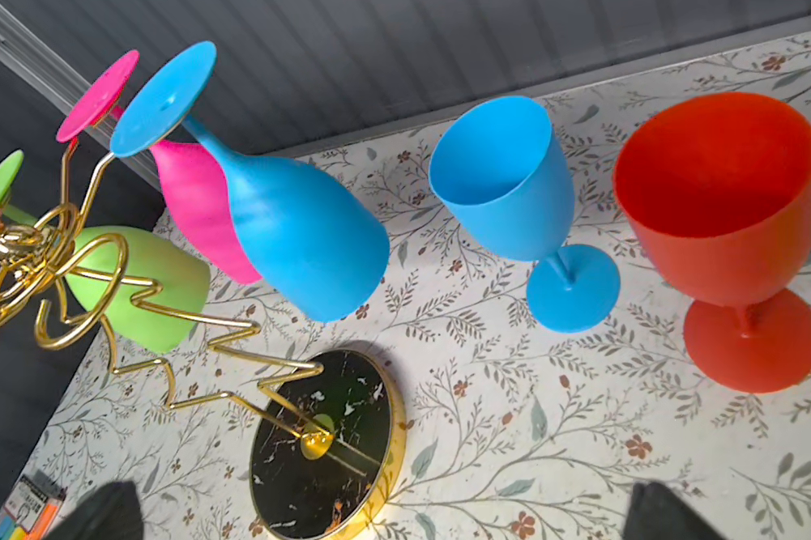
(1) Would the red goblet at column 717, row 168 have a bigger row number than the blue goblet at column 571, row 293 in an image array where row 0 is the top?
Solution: No.
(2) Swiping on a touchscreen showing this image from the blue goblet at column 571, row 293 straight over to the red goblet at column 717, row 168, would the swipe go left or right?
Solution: Right.
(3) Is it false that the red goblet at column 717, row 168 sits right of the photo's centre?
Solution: No.
